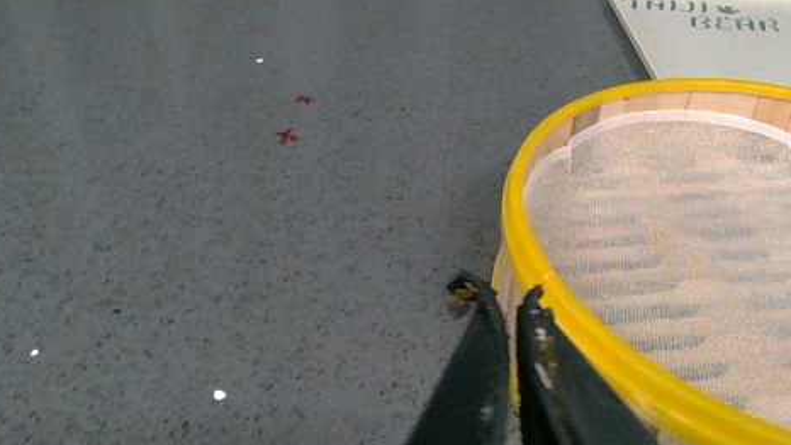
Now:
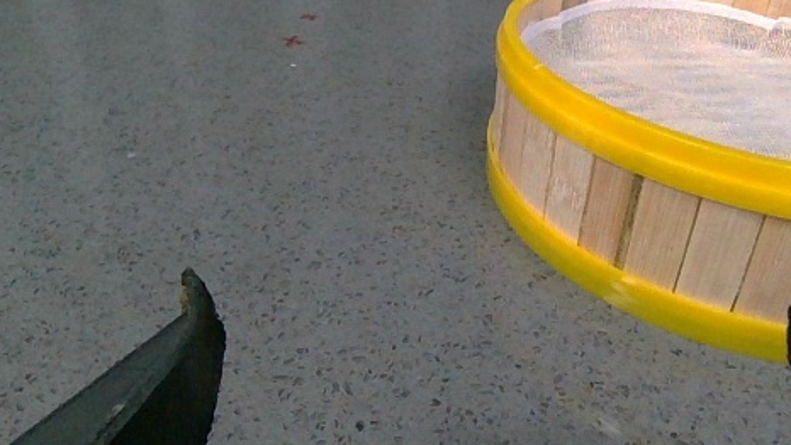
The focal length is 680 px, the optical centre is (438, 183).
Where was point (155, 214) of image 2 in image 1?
[141, 402]
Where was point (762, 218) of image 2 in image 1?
out of view
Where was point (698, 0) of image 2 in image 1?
[715, 112]
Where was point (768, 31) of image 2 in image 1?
[789, 147]
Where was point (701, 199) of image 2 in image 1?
out of view
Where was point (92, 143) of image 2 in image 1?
[76, 294]
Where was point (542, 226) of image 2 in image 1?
hidden
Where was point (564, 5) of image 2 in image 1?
[573, 131]
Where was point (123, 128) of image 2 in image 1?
[108, 270]
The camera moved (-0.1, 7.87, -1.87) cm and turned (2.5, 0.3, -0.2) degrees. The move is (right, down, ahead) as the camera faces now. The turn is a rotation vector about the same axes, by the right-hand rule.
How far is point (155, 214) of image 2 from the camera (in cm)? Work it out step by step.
Match in image 1: (141, 402)
Lens distortion: small
Corrected for the turn = (141, 402) rotated by (-2.5, -0.3, 0.2) degrees = (131, 435)
Shift in y = 435 - 214 = 221 px
Pixels from centre = 435 - 183 = 252 px
Depth = (focal length · move down - pixels from centre · move ahead) / shift = (680 · 7.87 - 252 · (-1.87)) / 221 = (5351.6 - (-471.24)) / 221 = 5822.84 / 221 = 26.3 cm
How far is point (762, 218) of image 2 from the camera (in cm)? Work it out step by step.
Match in image 1: out of view, so can't triangulate
Depth by eye ≈ 19.0 cm
